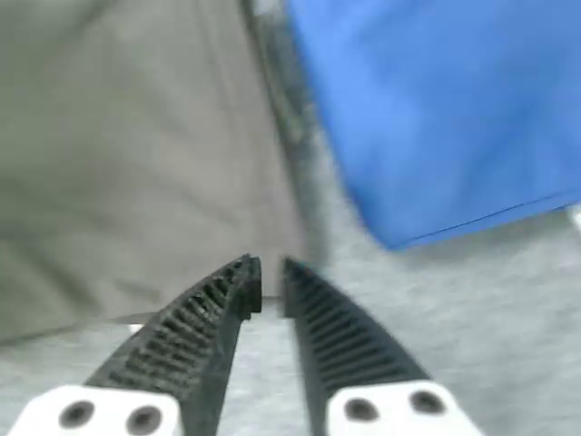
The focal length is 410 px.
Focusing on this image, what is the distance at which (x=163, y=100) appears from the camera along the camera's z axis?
19.8 cm

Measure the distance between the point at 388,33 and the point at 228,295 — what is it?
0.135m

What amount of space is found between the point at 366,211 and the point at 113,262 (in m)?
0.122

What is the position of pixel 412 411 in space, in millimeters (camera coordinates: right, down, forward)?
(23, 35, 74)

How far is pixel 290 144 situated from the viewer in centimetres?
20.2

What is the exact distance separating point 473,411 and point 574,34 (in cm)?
18.0

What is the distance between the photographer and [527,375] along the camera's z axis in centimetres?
20.6

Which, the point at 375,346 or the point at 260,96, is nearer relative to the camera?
the point at 375,346

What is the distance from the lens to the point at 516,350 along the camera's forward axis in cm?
20.6

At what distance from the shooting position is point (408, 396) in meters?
0.077

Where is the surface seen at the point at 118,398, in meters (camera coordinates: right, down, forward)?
(-0.030, 0.033, 0.074)

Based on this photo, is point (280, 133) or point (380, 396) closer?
point (380, 396)

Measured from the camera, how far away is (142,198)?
19.8 centimetres

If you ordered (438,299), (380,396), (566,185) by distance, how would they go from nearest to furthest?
(380,396) < (566,185) < (438,299)

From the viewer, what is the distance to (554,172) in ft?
0.576

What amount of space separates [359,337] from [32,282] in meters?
0.171

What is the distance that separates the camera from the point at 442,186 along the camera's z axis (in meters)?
0.174

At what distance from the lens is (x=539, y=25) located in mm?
177

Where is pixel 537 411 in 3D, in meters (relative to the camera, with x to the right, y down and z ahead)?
(0.127, 0.100, 0.207)

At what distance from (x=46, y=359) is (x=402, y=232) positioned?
0.176 metres

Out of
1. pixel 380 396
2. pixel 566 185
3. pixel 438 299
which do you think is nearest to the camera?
pixel 380 396

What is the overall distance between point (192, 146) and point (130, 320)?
0.089 meters
